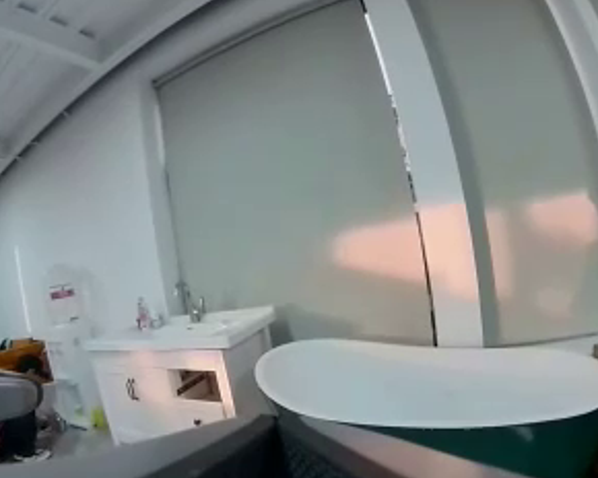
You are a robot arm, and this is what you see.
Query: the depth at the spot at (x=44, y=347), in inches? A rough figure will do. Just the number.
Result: 88
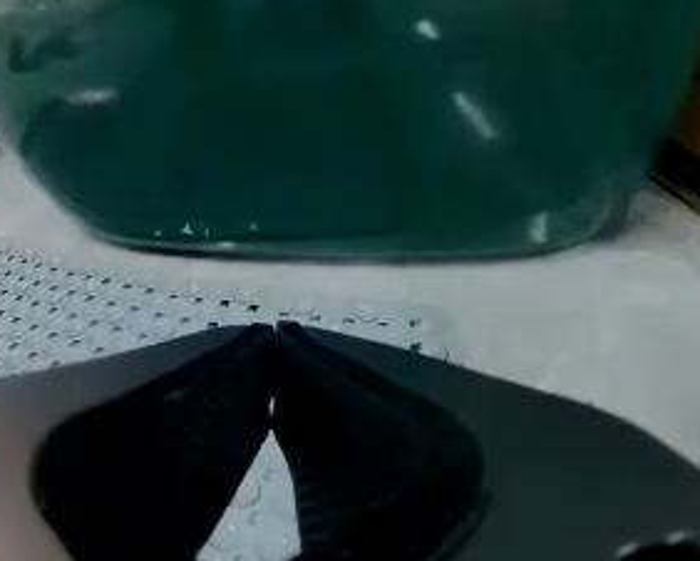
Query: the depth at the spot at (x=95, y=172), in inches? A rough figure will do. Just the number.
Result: 13
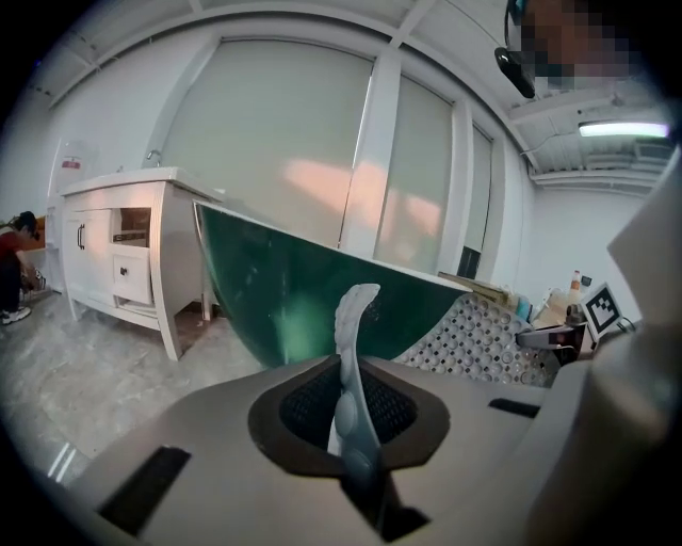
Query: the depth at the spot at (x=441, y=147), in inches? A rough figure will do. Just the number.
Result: 48
